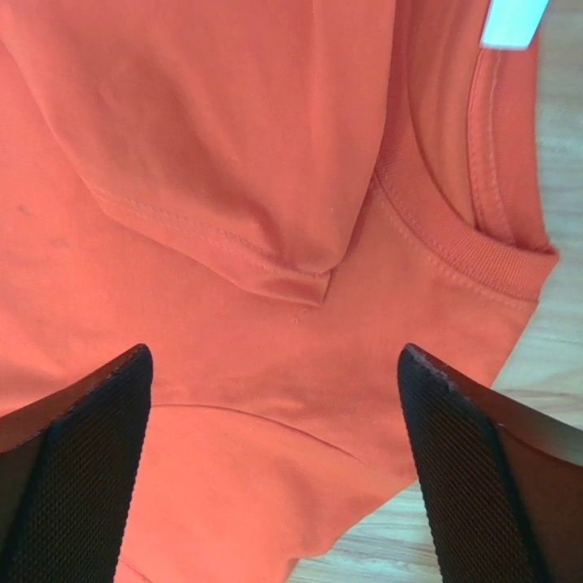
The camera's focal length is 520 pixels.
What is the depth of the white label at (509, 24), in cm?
18.6
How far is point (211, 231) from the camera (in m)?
0.234
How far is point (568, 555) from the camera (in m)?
0.062
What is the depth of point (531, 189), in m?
0.211
